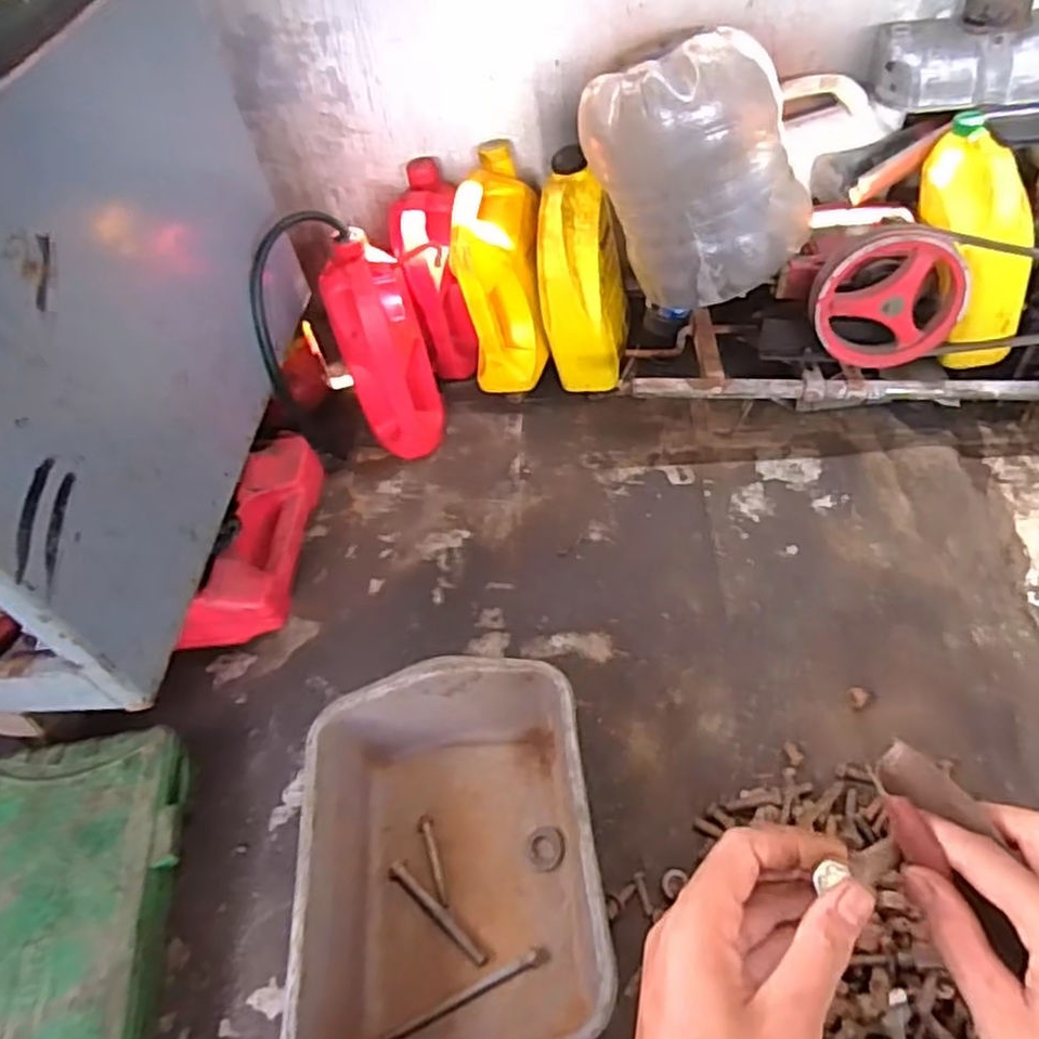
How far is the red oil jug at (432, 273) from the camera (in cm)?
124.7
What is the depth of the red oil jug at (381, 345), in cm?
115.5
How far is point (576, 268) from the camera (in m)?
1.157
